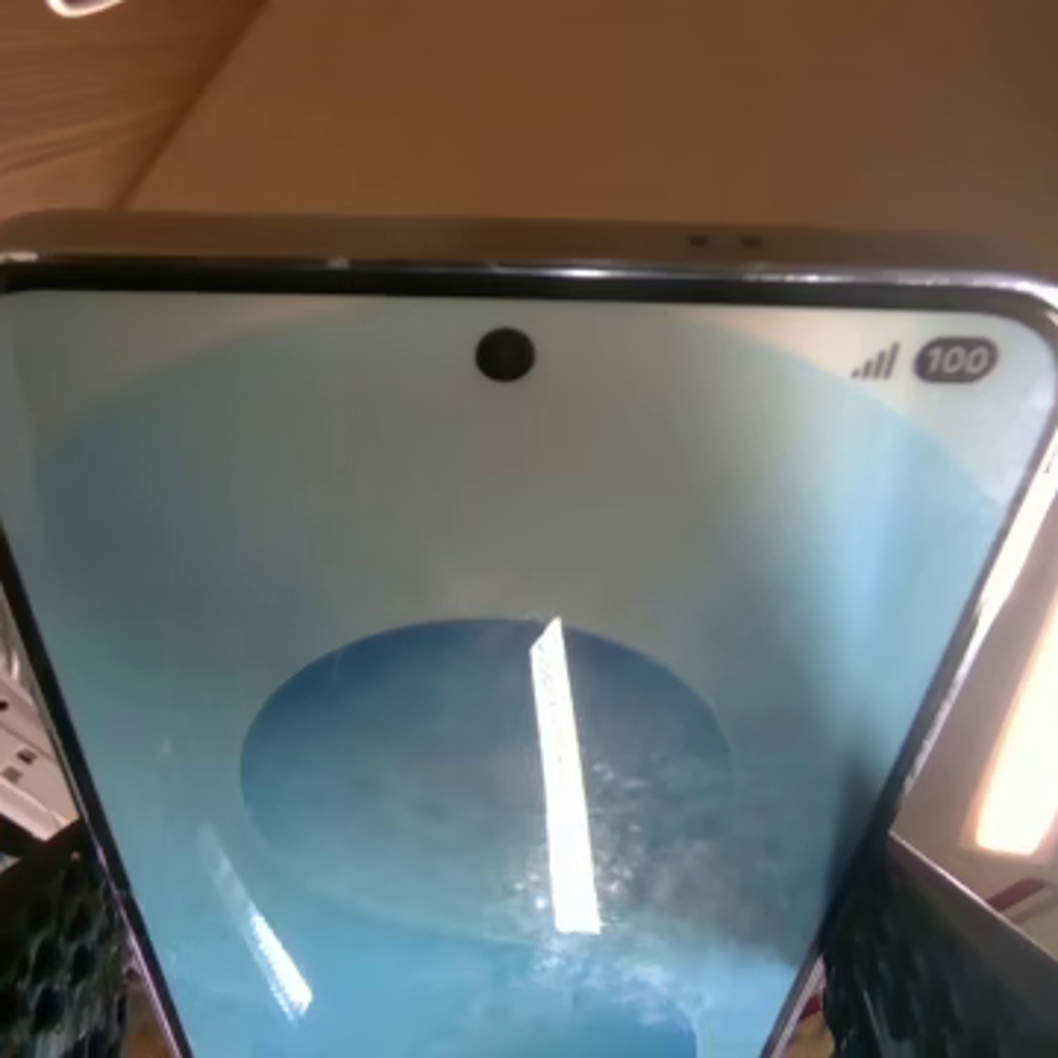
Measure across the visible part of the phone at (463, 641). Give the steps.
True span ~ 7.3 cm
Endpoints: (16, 633), (970, 651)
Apparent span = sqrt((970 - 16)**2 + (651 - 633)**2) = 954 px
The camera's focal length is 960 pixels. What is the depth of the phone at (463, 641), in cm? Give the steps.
Depth = focal length * true span / apparent span = 960 * 7.3 / 954 = 7.3 cm
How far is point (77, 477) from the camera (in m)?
0.065
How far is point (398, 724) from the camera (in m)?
0.078
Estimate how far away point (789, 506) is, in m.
0.066
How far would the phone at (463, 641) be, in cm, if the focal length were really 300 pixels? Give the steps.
Depth = focal length * true span / apparent span = 300 * 7.3 / 954 = 2.3 cm
